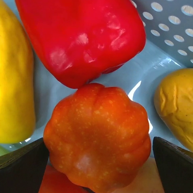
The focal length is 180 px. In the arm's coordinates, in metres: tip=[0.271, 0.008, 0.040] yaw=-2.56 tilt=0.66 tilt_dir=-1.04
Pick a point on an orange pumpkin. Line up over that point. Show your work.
Orange pumpkin: at (99, 134)
Where the gripper would land: (100, 141)
Gap right in the picture ≈ -0.002 m
Gap up in the picture ≈ 0.017 m
Picture right, in the arm's axes = (cos(yaw), sin(yaw)) = (cos(-2.56), sin(-2.56)) = (-0.836, -0.549)
Picture up, in the arm's axes = (-sin(yaw), cos(yaw)) = (0.549, -0.836)
Move = gap right · picture right + gap up · picture up = -0.002 · (-0.836, -0.549) + 0.017 · (0.549, -0.836) = (0.011, -0.013) m
Target = tip + move = (0.271, 0.008) + (0.011, -0.013) = (0.282, -0.005) m
Distance to move = √(0.011² + (-0.013)²) = 0.017 m
Lined up before the move (within 0.02 m)? 0.017 < 0.02, so yes
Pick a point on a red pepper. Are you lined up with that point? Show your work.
Red pepper: at (81, 36)
Where the gripper would land: (100, 141)
Gap right in the picture ≈ -0.012 m
Gap up in the picture ≈ 0.075 m
Picture right, in the arm's axes = (cos(yaw), sin(yaw)) = (cos(-2.56), sin(-2.56)) = (-0.836, -0.549)
Picture up, in the arm's axes = (-sin(yaw), cos(yaw)) = (0.549, -0.836)
Move = gap right · picture right + gap up · picture up = -0.012 · (-0.836, -0.549) + 0.075 · (0.549, -0.836) = (0.051, -0.056) m
Target = tip + move = (0.271, 0.008) + (0.051, -0.056) = (0.322, -0.048) m
Distance to move = √(0.051² + (-0.056)²) = 0.076 m
Lined up (within 0.02 m)? 0.076 ≥ 0.02, so no
